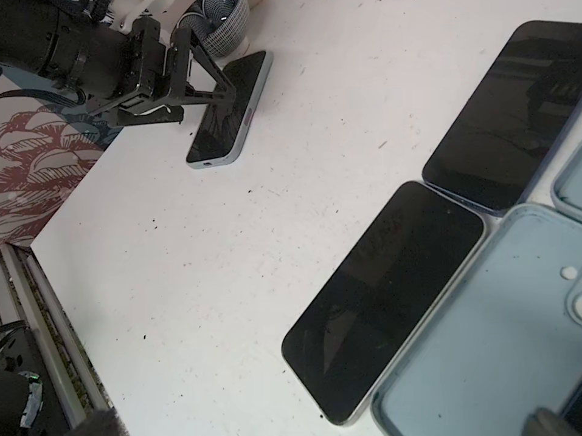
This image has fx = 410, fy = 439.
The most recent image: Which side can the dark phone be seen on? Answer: right
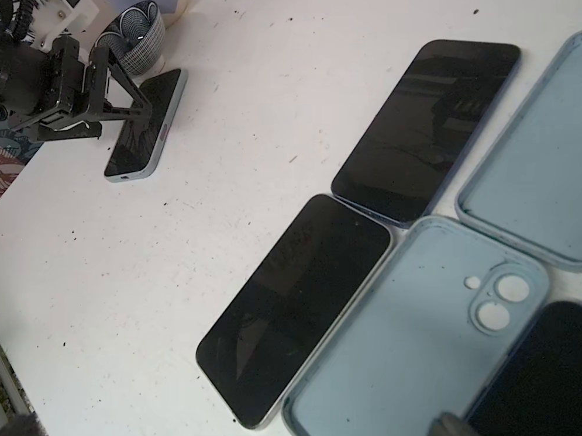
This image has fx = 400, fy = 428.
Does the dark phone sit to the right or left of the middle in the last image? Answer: right
